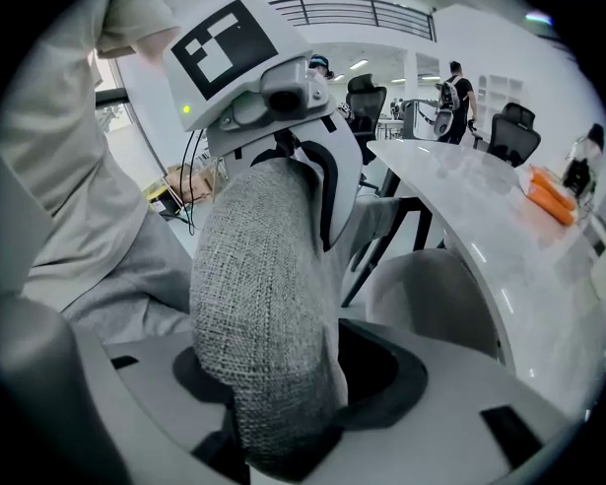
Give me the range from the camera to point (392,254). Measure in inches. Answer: Approx. 41.5 inches
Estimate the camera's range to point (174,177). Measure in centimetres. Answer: Approx. 205.4 centimetres
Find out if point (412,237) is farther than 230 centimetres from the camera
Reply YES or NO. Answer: NO
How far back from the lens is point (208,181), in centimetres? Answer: Approx. 237.4 centimetres
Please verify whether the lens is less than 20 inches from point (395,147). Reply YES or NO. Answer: YES
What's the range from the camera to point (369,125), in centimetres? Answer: Approx. 110.3 centimetres
